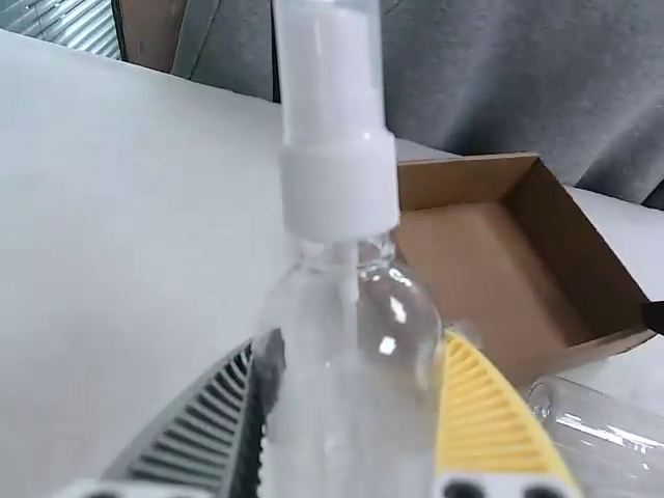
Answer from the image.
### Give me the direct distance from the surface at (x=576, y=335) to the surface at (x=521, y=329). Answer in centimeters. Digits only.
4.0

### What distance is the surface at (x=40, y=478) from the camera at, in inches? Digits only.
8.2

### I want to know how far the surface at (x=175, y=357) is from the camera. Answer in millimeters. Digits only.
253

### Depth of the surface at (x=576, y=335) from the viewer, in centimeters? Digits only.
33.0

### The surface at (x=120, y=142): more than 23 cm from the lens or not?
Yes.

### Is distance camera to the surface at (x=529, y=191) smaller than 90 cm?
Yes.

